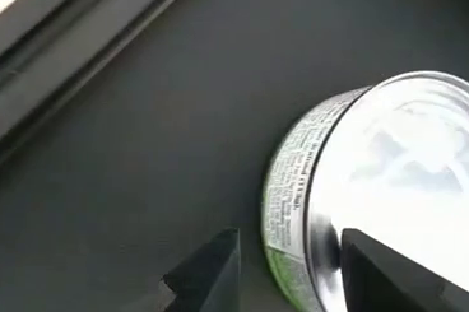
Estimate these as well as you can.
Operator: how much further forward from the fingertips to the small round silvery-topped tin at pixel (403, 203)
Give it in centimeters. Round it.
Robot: Something like 2 centimeters.
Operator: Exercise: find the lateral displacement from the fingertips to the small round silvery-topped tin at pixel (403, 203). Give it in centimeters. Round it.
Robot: 4 centimeters to the right, approximately.
